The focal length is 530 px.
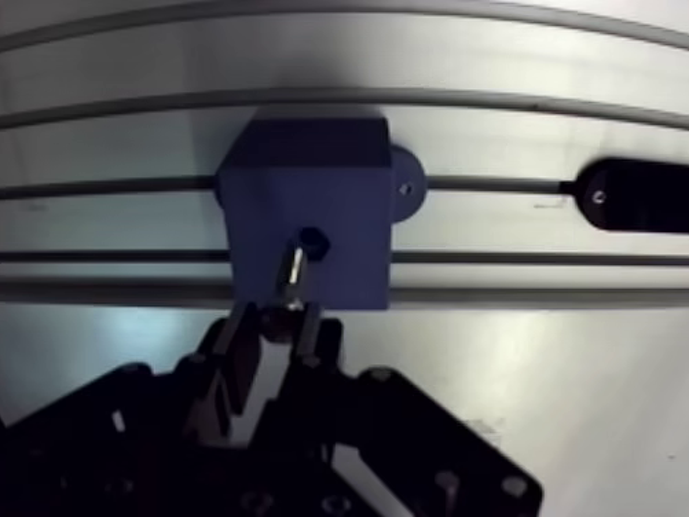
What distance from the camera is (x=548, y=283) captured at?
1.077ft

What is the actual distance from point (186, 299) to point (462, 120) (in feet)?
0.671

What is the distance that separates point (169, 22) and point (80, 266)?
17.8cm

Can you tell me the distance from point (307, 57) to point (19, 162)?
0.649 ft

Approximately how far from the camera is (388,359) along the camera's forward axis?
1.159 feet

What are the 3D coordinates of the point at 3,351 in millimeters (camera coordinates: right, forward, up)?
(-284, 365, -74)

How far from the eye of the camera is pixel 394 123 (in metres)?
0.276

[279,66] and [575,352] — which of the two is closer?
[279,66]

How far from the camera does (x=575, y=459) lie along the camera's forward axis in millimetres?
415

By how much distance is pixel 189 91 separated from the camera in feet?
0.878

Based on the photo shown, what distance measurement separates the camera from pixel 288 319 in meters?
0.175

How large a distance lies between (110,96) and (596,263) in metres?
0.317

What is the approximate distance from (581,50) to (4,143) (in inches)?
13.74

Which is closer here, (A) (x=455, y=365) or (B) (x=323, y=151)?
(B) (x=323, y=151)

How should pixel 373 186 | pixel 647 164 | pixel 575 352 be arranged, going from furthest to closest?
pixel 575 352 → pixel 647 164 → pixel 373 186

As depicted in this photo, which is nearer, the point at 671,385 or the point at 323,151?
the point at 323,151

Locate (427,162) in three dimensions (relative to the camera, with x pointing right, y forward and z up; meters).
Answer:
(0.045, 0.287, 0.053)

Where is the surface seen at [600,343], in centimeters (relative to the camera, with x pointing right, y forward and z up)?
(18.2, 34.1, -6.0)

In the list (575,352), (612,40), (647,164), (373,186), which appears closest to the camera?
(373,186)

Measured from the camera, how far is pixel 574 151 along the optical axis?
0.912 feet

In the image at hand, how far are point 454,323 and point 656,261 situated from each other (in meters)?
0.150

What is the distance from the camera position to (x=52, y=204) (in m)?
0.306

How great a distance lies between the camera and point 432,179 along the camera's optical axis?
29.9cm
